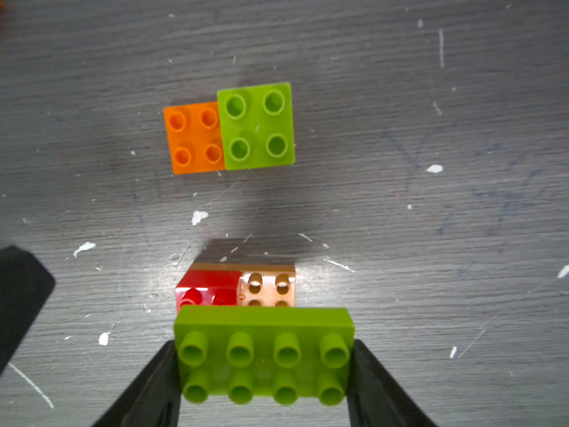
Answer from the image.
the long green brick seen at (265, 344) max extent (cm)	5.7
the red brick seen at (206, 288) depth (cm)	12.1
the tan brick seen at (268, 284) depth (cm)	13.4
